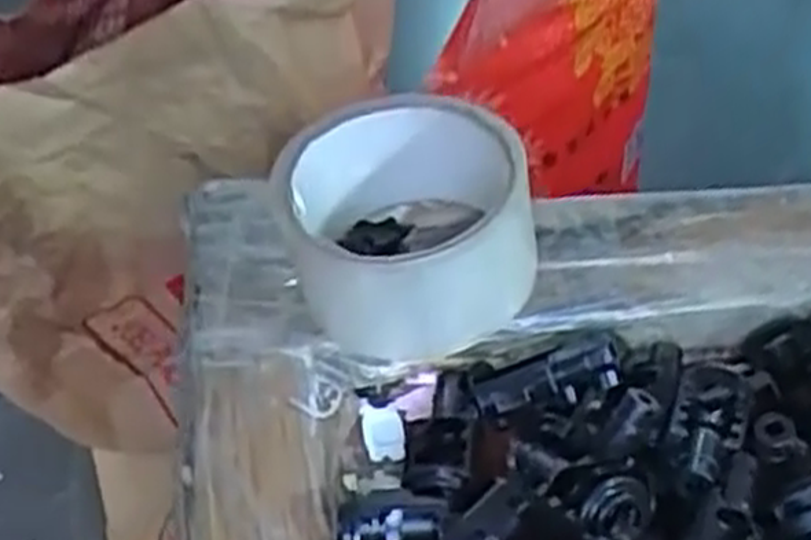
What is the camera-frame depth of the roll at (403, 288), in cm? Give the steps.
Edges: (270, 201), (531, 201)
Actual size across the line of sight ≈ 9.4 cm
Size in the image = 531 − 270 = 261 px
Focal length ≈ 1090 px
Depth = focal length × actual size / size in the image = 1090 × 9.4 / 261 = 39.3 cm
